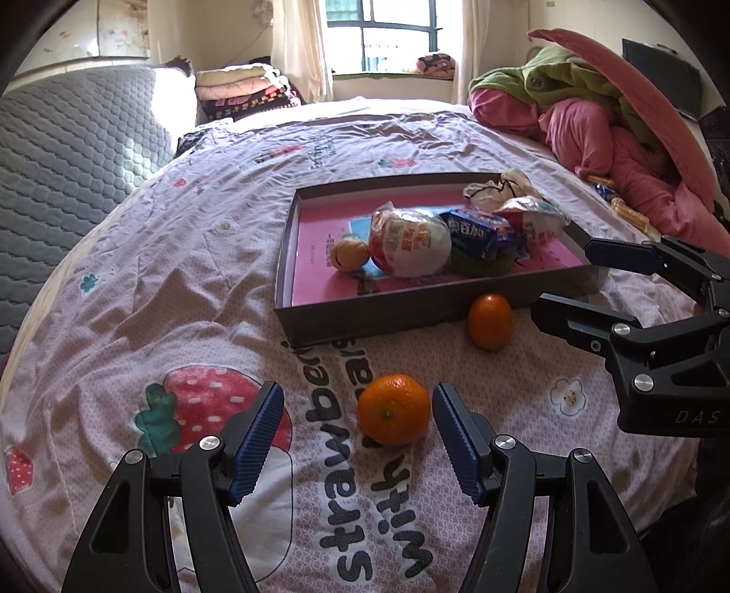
### Which has the larger distance to the camera, the point at <519, 451> or the point at <439, 265>? Answer in a sentence.
The point at <439, 265> is deeper.

### In this image, which is closer: the point at <503, 341> or the point at <542, 206>? Answer in a sentence.
The closer one is the point at <503, 341>.

### Tell me the distance between the camera and the point at <527, 297>. Roughly is fine. Tell me briefly.
Maybe 0.20 metres.

